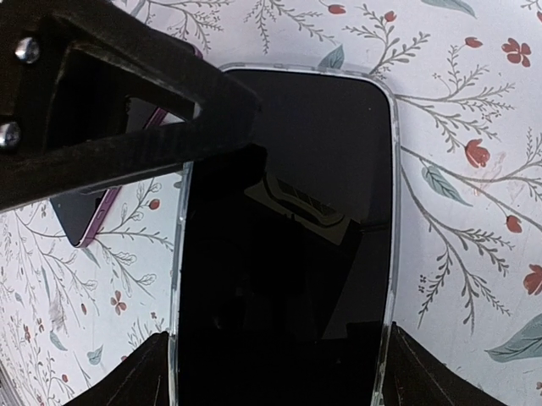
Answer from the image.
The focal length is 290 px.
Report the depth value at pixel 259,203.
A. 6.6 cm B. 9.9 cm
B. 9.9 cm
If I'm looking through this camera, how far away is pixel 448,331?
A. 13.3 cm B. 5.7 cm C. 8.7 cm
C. 8.7 cm
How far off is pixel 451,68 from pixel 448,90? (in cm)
1.2 cm
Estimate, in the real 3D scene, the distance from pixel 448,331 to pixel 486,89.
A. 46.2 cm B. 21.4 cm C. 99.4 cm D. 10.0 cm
D. 10.0 cm
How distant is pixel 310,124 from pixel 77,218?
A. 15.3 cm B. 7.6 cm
A. 15.3 cm
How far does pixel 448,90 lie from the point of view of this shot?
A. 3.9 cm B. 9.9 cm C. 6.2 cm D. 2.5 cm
B. 9.9 cm
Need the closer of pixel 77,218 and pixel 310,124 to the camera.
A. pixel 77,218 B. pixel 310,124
B. pixel 310,124
